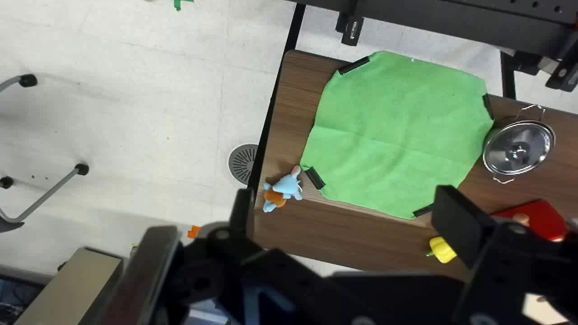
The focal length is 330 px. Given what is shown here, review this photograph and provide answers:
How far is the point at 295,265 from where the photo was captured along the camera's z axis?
92 mm

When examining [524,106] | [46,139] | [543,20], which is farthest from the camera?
[46,139]

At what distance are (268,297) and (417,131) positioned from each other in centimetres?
57.7

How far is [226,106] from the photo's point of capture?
1.41m

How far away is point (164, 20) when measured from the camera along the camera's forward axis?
1.24 m

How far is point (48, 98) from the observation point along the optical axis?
1.49 meters

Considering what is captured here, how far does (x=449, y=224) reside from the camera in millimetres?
147

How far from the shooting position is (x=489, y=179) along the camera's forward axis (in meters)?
0.64

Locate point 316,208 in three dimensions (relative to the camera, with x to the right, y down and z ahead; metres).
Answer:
(0.055, 0.098, 0.724)

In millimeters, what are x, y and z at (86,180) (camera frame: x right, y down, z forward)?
(-1075, 88, 1740)

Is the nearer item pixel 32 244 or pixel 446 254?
pixel 446 254

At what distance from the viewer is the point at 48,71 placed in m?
1.41

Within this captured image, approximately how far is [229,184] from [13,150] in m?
1.11

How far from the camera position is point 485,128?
1.924 feet

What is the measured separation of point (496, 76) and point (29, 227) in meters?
2.55

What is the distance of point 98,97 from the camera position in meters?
1.45

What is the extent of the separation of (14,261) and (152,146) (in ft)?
5.04

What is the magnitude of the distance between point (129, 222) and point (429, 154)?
1759 millimetres

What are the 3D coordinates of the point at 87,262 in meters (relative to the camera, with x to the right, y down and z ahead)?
(-1.286, 0.625, 2.101)

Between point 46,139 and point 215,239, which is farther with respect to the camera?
point 46,139

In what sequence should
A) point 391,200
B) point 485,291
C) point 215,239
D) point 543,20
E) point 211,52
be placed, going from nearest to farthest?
1. point 485,291
2. point 215,239
3. point 543,20
4. point 391,200
5. point 211,52

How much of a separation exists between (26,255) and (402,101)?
2.58m

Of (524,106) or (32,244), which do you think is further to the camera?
(32,244)
